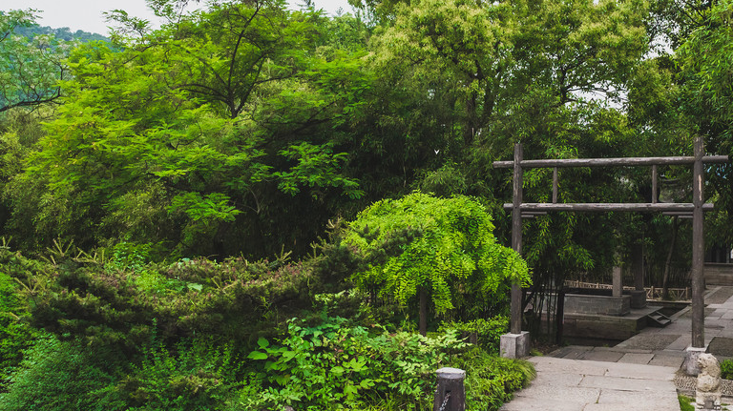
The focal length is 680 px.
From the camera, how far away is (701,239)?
10.6 meters

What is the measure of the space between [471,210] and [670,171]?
656 cm

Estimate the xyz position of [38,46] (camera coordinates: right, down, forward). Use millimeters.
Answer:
(-11940, -5812, 25252)

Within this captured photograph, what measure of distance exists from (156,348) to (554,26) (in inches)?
382

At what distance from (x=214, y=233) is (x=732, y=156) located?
36.9 ft

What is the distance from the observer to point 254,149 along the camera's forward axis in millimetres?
14670

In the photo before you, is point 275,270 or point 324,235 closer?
point 275,270

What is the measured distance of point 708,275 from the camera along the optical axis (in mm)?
31900

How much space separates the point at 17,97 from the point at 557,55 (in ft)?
65.6

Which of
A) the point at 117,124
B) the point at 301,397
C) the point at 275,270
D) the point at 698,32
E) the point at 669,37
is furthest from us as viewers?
the point at 669,37

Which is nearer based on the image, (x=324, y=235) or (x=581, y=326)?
(x=324, y=235)

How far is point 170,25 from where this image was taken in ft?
49.7

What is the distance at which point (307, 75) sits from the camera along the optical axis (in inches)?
577

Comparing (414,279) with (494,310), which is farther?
(494,310)

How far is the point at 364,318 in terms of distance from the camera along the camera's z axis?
8797 mm

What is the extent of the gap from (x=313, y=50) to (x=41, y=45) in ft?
45.1

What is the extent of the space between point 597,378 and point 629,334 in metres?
9.41

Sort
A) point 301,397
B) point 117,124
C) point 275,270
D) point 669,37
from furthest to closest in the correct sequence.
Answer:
point 669,37
point 117,124
point 275,270
point 301,397

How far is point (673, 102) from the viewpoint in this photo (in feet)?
46.3

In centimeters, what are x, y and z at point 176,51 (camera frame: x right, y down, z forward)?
(-405, -329, 1465)

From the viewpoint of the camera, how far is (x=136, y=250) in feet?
48.6

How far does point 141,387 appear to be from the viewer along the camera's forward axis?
709cm

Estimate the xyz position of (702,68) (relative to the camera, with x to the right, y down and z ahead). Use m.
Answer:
(5.69, -2.33, 11.36)
